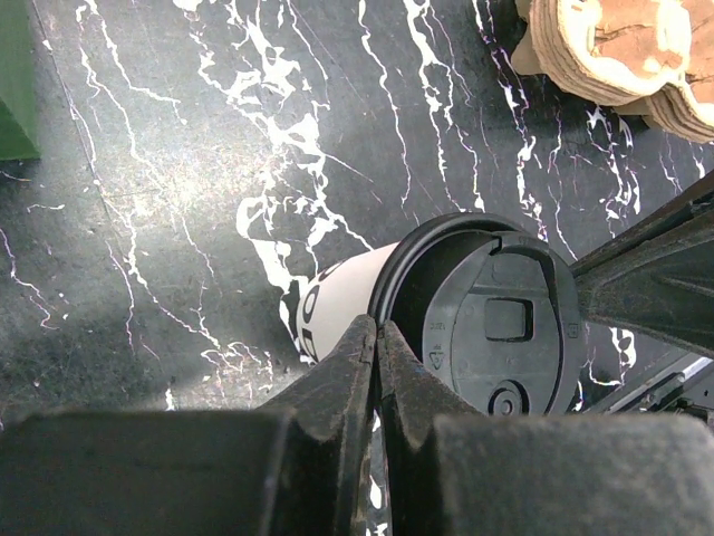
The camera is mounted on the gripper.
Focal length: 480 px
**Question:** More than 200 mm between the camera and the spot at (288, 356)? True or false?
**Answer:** true

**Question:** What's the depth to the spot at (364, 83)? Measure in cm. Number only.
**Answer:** 27.5

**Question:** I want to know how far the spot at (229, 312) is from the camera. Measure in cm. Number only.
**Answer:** 24.1

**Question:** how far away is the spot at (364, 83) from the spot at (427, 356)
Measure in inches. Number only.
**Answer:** 7.4

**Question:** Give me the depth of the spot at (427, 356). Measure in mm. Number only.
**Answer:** 141

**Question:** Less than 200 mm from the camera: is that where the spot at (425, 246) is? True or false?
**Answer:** true

